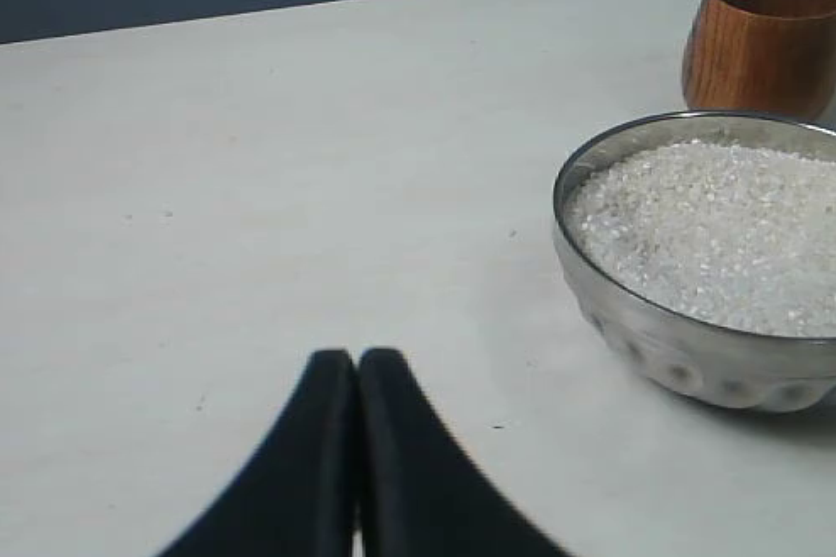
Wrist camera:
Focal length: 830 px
the wooden cup distance from fingertips	369 millimetres.
claw tip to the bowl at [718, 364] distance	193 millimetres.
